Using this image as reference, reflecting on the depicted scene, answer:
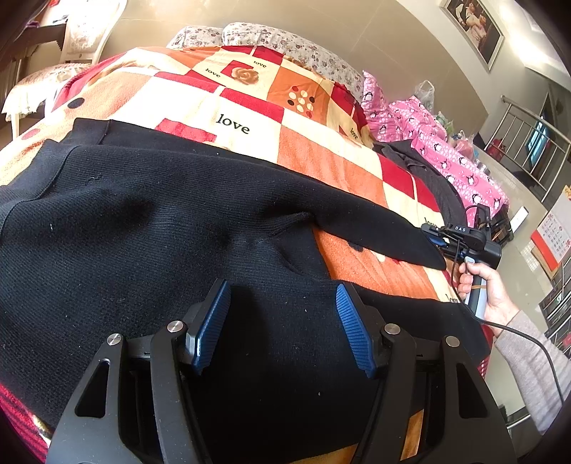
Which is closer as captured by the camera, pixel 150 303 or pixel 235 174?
pixel 150 303

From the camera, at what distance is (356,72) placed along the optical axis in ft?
2.928

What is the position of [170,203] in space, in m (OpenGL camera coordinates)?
(-0.074, 0.020, -0.132)

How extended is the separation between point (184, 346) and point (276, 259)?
0.093 meters

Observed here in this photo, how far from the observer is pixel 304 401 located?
0.300ft

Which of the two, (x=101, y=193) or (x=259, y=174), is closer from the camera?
(x=101, y=193)

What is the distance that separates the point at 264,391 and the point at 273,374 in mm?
11

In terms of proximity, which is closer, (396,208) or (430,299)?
(430,299)

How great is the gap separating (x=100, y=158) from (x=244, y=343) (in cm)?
15.9

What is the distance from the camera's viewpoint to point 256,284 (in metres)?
0.133

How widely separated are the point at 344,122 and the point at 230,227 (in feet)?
2.997

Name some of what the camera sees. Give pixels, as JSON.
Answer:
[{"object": "white chair", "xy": [82, 31]}]

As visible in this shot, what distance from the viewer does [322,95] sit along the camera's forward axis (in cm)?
78.5

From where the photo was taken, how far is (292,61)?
2.546 ft

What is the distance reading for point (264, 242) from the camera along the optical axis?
0.159 m

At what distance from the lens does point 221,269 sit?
13.1 centimetres

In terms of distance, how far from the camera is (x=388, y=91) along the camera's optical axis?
3.952ft

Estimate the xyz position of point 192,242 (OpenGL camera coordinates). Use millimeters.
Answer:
(-55, -5, -127)
